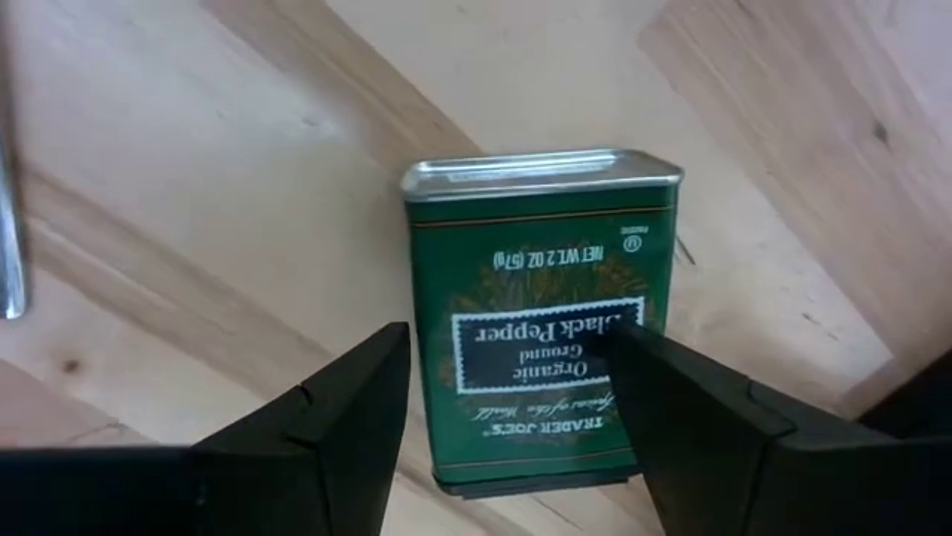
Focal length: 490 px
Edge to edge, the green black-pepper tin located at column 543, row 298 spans 2.2 in.
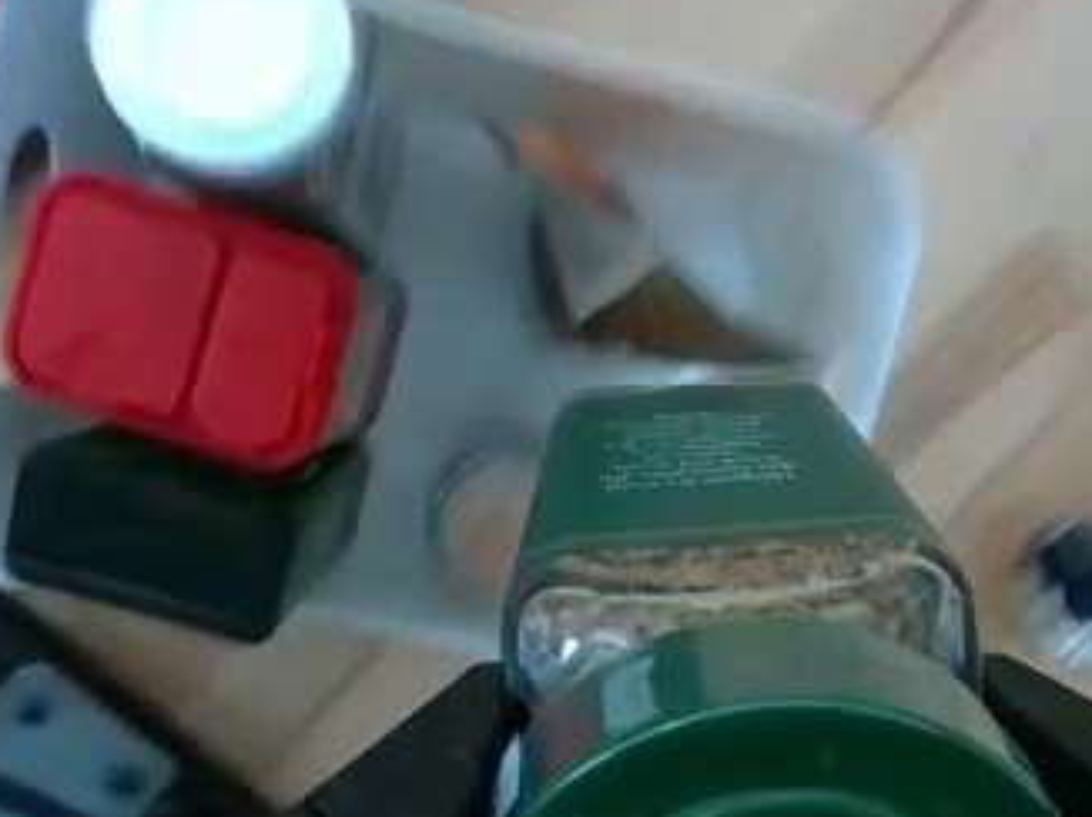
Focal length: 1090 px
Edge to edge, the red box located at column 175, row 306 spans 2.6 in.
